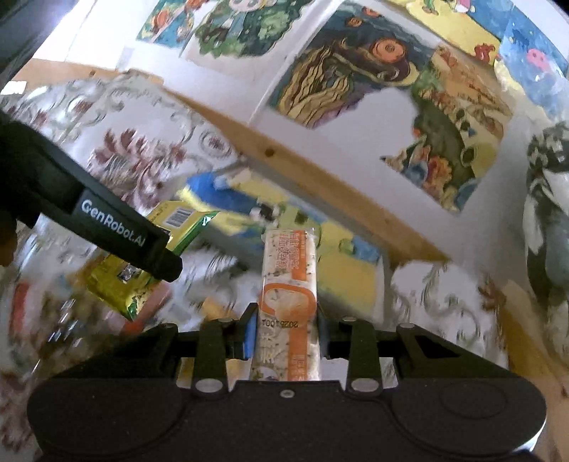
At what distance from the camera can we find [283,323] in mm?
127

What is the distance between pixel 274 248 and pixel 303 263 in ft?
0.07

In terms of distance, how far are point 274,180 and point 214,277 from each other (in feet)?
0.94

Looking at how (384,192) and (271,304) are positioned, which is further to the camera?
(384,192)

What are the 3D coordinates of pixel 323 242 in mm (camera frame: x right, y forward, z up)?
(67, 496, 4)

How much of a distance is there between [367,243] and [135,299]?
48.0 cm

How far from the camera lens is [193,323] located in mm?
255

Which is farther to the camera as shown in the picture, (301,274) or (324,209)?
(324,209)

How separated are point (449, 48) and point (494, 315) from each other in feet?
1.99

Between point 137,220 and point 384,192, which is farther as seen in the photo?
point 384,192

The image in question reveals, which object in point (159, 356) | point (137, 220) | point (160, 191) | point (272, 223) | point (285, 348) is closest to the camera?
point (159, 356)

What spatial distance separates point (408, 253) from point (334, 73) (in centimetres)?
44.1

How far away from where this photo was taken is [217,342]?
0.257 feet

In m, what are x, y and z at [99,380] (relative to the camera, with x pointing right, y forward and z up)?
(-0.048, 0.048, -0.034)

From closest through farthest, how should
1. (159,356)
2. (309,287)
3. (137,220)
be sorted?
(159,356)
(137,220)
(309,287)

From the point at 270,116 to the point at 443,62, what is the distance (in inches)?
17.96

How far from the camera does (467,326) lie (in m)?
0.31

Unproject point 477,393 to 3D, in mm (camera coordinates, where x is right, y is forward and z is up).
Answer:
(45, 44, -35)

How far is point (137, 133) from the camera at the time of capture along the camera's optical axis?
1.173 feet

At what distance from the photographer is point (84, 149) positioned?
27.7cm

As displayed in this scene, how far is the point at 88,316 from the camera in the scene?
0.19 metres

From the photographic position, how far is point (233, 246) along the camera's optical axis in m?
0.34

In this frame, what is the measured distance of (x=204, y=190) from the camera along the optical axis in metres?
0.41
